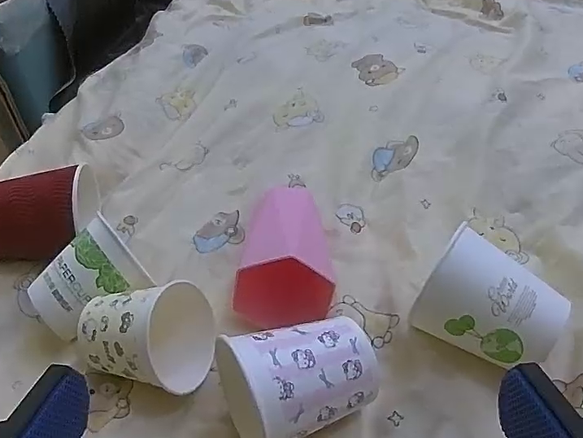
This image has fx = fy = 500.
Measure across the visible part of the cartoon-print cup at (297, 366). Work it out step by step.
Actual size ~ 5.6 cm
Opposite edges: (291, 326), (308, 433)
Size in the image = sqrt((308 - 291)**2 + (433 - 326)**2) = 108 px
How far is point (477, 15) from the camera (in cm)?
68.4
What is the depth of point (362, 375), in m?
0.249
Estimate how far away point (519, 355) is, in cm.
24.9
